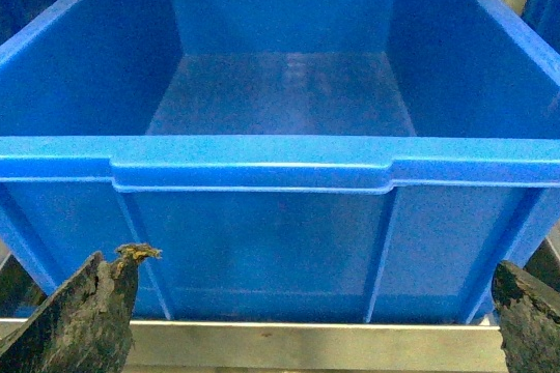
Report the distance the metal rail seen at (346, 355) lies ahead of the fingertips along the gripper's heading.
About 4.2 inches.

how much sideways and how much vertical for the gripper to target the metal rail seen at (346, 355)
Right: 1.4 inches, down: 7.0 inches.

